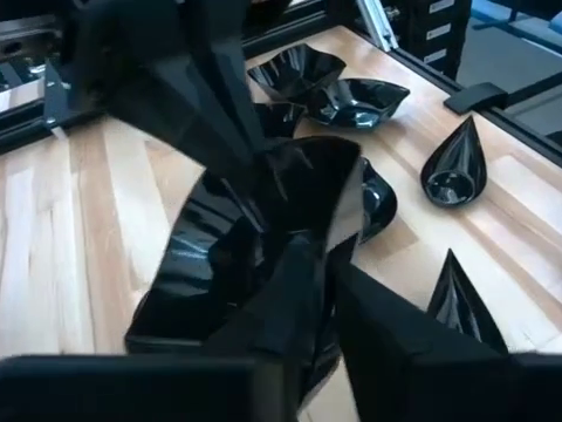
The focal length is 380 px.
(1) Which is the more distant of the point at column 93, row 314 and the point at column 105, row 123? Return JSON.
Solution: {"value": "point at column 105, row 123"}
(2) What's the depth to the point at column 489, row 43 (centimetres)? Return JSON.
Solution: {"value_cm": 204.0}
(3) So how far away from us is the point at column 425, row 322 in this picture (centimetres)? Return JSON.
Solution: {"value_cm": 6.8}
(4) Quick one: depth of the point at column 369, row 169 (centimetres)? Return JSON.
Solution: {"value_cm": 31.8}
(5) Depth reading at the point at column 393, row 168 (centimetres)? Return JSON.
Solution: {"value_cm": 34.8}
